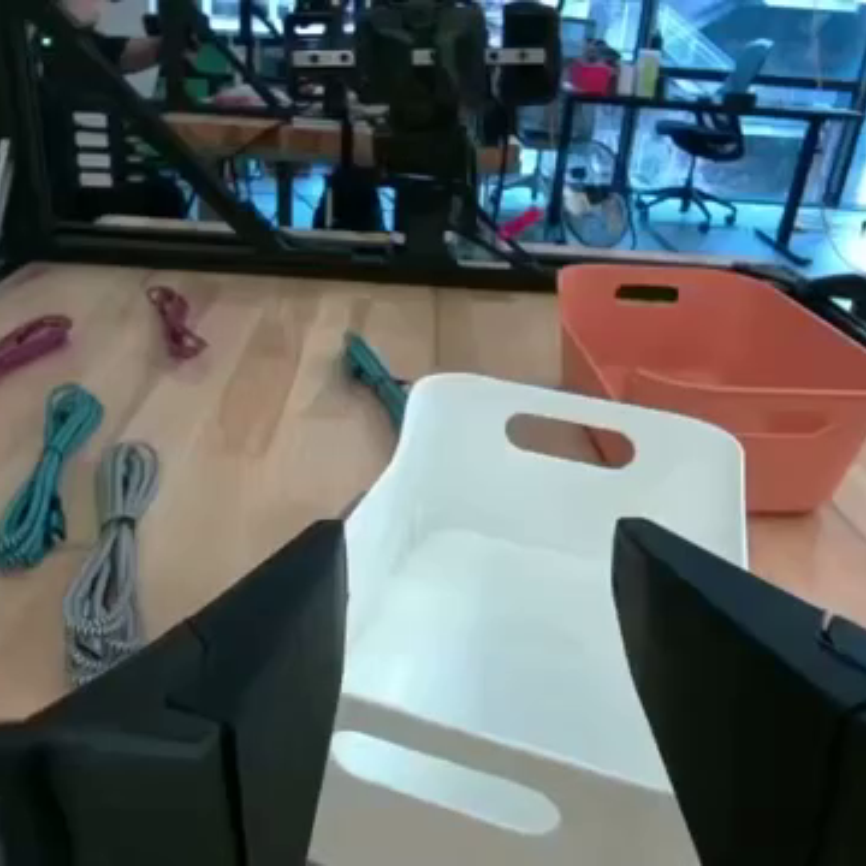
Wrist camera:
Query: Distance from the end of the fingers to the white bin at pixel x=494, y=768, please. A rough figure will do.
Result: The straight-line distance between the gripper tips and the white bin at pixel x=494, y=768 is 10 cm.
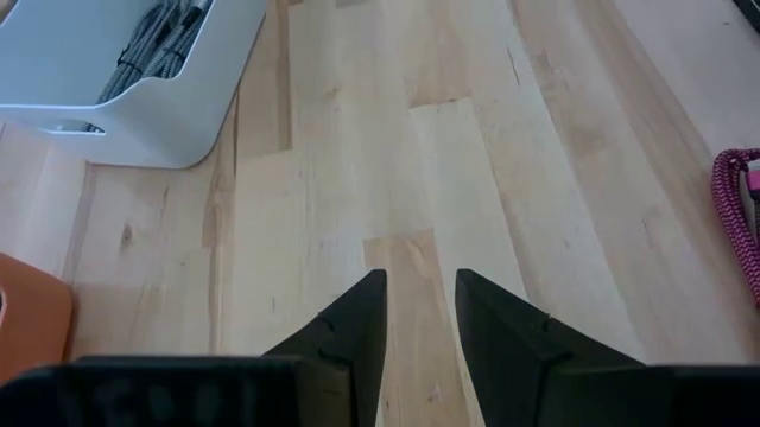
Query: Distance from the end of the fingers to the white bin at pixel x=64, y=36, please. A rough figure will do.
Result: The straight-line distance between the gripper tips and the white bin at pixel x=64, y=36 is 36 cm.
